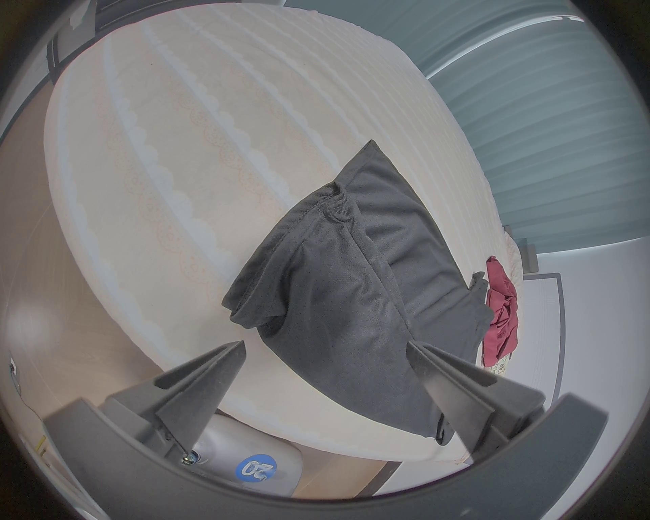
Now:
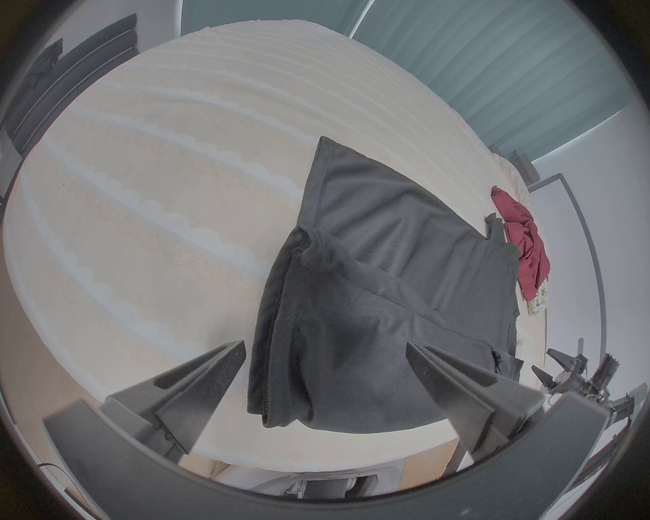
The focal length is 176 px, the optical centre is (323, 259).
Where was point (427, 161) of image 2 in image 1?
[443, 202]
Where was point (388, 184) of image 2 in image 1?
[405, 198]
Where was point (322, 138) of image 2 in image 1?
[371, 141]
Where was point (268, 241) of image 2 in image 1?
[303, 186]
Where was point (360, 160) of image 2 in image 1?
[392, 170]
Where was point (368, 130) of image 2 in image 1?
[407, 155]
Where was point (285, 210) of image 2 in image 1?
[324, 173]
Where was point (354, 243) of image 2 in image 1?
[364, 222]
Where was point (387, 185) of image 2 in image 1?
[404, 198]
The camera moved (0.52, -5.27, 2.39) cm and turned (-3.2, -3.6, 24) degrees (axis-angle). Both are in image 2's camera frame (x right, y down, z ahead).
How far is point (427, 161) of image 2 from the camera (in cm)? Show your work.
Same point in image 1: (443, 202)
Lens distortion: too large to triangulate
Estimated depth ≈ 27.6 cm
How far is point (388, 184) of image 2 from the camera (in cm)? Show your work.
Same point in image 1: (405, 198)
Lens distortion: too large to triangulate
Estimated depth ≈ 19.5 cm
